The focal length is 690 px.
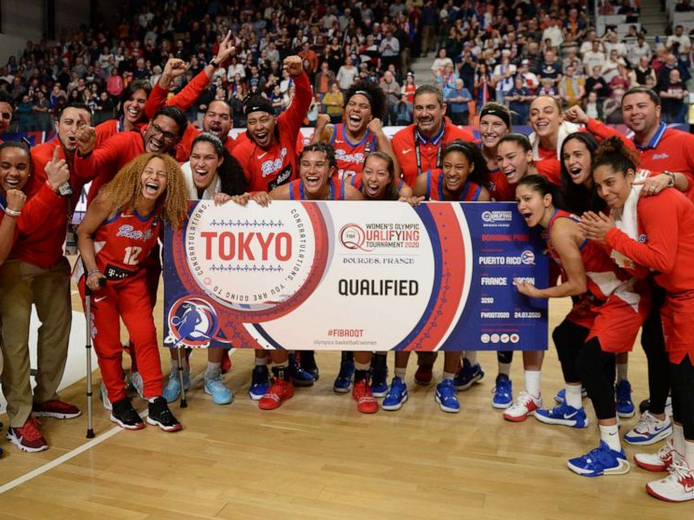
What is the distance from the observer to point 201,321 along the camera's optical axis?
4321 millimetres

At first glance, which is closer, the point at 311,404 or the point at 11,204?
the point at 11,204

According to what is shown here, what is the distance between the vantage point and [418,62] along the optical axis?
59.9 ft

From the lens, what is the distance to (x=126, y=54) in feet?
65.6

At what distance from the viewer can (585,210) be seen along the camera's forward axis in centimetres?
404

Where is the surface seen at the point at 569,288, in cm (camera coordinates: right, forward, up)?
(125, 399, -16)

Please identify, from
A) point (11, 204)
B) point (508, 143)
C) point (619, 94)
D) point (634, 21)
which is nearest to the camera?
point (11, 204)

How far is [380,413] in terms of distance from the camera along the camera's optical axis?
4.57 meters

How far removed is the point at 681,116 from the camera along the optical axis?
13.1 metres

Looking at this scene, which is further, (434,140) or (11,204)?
(434,140)

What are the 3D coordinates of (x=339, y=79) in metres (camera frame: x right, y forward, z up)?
(-0.18, 15.15, 3.94)

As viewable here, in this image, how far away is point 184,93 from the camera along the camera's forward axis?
506 centimetres

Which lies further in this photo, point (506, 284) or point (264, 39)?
point (264, 39)

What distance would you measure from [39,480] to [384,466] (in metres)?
1.79

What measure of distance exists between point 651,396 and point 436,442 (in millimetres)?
1282

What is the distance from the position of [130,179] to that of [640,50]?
45.7ft

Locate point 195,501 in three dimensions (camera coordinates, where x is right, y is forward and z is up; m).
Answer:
(-0.72, 3.28, -1.16)

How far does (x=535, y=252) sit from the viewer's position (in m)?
4.30

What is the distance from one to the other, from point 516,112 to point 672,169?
9210 mm

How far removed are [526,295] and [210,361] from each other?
7.13 feet

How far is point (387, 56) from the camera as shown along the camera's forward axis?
16621 mm

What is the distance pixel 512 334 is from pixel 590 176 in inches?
42.9

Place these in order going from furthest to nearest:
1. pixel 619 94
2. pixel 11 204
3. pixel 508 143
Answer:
1. pixel 619 94
2. pixel 508 143
3. pixel 11 204
